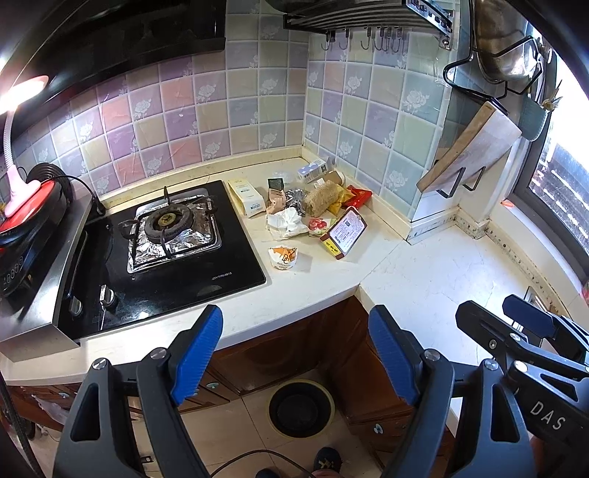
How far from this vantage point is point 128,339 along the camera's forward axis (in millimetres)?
292

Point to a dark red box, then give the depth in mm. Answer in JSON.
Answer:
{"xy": [344, 232], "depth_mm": 445}

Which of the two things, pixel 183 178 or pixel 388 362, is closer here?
pixel 388 362

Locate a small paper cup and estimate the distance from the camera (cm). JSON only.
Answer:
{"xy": [282, 257], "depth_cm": 40.7}

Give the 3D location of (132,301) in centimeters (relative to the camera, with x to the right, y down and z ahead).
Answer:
(-30.0, 10.2, 33.9)

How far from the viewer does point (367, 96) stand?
17.34 inches

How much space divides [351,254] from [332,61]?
0.542 m

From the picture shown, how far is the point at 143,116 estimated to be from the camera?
0.465 m

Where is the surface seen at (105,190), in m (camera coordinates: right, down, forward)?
(-0.611, -0.185, 0.535)

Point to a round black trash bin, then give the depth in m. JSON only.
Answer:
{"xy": [301, 407], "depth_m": 0.787}

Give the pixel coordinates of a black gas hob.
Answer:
(161, 250)

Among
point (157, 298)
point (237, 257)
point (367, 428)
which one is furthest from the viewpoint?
point (367, 428)

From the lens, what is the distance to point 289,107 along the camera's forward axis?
0.662m

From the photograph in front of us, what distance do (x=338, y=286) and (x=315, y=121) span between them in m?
0.554

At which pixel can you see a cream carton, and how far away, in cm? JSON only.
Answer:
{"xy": [245, 197], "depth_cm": 52.0}

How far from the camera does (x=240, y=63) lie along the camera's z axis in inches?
19.32

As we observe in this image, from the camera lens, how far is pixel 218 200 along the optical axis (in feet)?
1.865

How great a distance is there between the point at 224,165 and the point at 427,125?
60.6cm

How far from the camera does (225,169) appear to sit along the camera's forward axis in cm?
70.5

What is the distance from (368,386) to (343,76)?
2.728 feet

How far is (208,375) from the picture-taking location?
46.6 centimetres

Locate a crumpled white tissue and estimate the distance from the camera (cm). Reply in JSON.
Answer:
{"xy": [286, 222], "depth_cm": 47.5}

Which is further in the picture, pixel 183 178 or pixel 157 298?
pixel 183 178
